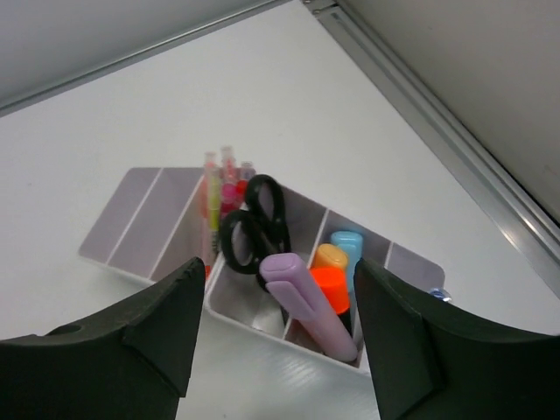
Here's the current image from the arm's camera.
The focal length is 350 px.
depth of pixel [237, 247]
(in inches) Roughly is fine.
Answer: Close to 8 in.
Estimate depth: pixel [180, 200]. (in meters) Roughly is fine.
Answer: Depth: 0.28 m.
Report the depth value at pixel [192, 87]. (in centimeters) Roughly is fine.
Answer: About 45 cm from the camera.
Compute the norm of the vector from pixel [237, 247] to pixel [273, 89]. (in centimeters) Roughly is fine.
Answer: They're about 29 cm apart.
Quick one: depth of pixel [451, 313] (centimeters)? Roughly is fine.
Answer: Roughly 8 cm.
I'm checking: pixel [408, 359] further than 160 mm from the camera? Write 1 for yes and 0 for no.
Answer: 0
